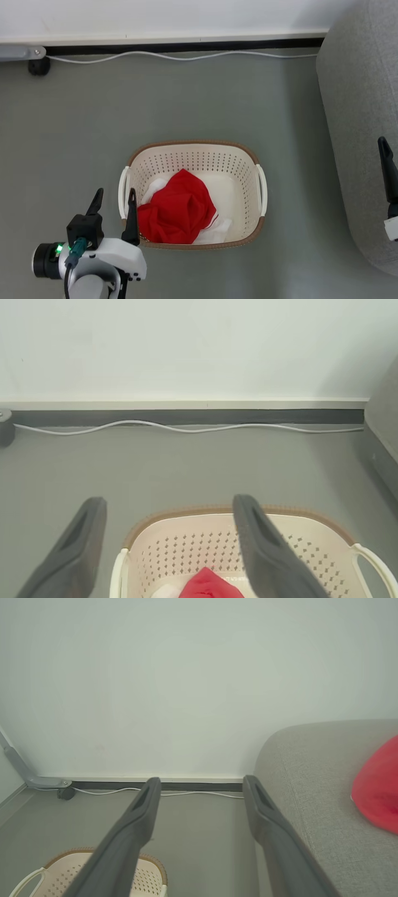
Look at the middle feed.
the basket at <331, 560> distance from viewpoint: 439 millimeters
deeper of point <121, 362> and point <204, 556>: Point <121, 362>
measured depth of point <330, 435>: 854 millimeters
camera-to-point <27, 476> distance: 652 millimeters
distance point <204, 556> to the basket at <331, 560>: 183 millimeters
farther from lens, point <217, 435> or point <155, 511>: Point <217, 435>
